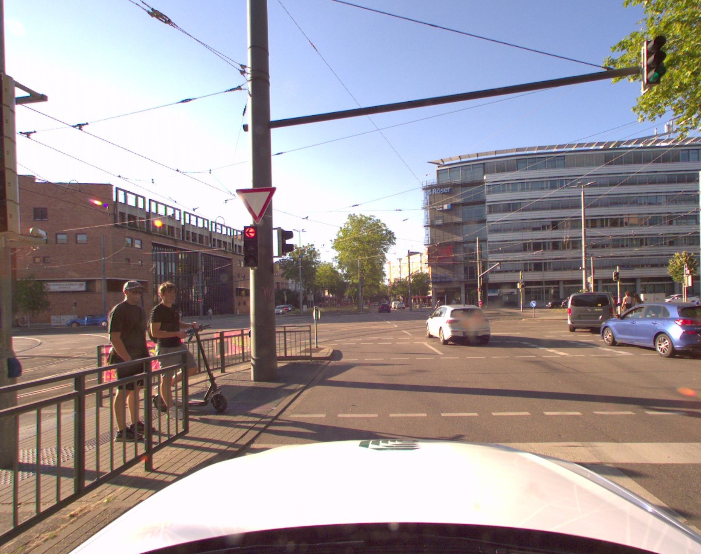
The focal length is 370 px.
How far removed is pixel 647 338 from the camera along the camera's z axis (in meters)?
9.44

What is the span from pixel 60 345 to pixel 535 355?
71.6ft

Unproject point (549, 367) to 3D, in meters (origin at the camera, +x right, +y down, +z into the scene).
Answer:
(4.64, 2.05, 7.96)

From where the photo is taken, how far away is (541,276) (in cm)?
5596

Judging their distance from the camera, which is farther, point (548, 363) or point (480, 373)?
point (548, 363)

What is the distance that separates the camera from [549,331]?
16480 millimetres

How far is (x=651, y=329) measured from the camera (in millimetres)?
9314

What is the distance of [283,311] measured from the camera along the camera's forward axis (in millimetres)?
68363

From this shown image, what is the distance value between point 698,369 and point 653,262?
61176 mm

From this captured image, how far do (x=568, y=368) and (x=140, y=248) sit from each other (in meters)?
67.5

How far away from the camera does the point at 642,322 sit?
977 centimetres

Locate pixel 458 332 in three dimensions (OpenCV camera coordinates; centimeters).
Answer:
(372, 188, 1209)

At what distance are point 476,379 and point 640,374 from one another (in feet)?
11.4

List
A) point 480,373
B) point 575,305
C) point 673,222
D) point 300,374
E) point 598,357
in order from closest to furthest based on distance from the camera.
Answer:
1. point 480,373
2. point 300,374
3. point 598,357
4. point 575,305
5. point 673,222

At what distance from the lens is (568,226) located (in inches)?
2194

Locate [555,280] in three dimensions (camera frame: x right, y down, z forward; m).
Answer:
(33.49, 0.58, 56.70)

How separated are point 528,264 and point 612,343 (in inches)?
1972

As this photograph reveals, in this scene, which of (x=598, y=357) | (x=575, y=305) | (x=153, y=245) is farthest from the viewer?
(x=153, y=245)

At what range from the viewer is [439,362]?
9018mm

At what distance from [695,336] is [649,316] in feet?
5.25

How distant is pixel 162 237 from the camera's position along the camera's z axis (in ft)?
224

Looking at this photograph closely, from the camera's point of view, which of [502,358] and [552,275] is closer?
[502,358]
